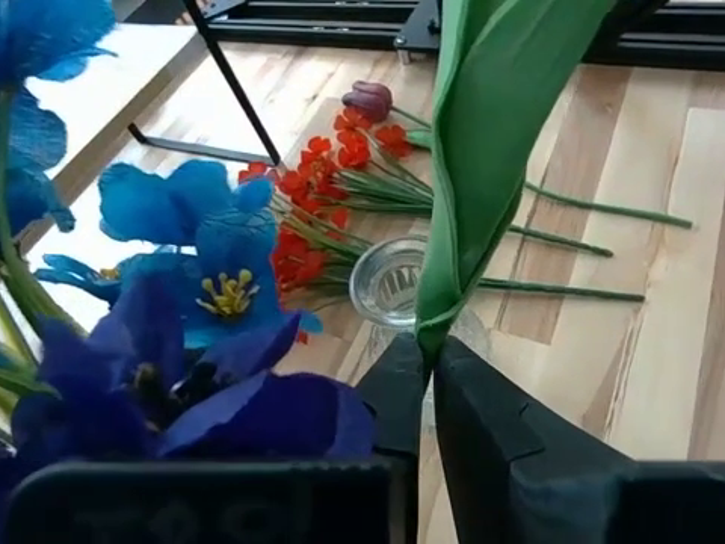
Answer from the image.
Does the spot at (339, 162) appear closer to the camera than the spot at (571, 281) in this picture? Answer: Nope.
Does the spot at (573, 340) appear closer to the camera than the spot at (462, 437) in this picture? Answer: Nope.
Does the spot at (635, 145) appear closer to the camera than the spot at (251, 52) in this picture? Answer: Yep.
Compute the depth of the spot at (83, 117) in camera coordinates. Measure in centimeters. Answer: 35.1 centimetres.
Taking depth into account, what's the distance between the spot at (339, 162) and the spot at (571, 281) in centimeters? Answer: 23.0 centimetres.
